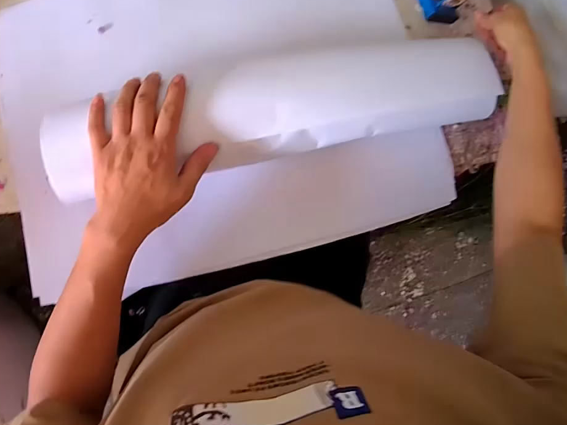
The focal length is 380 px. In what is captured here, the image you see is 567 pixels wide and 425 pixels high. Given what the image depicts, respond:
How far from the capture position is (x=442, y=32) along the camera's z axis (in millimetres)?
578

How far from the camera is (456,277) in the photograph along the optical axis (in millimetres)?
1312

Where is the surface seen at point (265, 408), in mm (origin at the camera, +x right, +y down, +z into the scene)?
(-6, 138, 243)

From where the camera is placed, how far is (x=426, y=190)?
54.6cm

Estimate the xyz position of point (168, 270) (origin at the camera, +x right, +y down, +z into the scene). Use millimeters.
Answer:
(-147, 75, 469)

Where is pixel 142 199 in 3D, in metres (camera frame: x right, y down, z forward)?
(-0.131, -0.012, 0.337)

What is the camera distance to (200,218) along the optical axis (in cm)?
48.9

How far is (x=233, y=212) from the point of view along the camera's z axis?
49.6 centimetres

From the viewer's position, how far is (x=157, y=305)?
17.80 inches

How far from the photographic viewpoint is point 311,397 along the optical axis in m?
0.248

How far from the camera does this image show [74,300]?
0.316 m

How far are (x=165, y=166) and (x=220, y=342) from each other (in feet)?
0.574

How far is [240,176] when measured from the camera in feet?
1.651
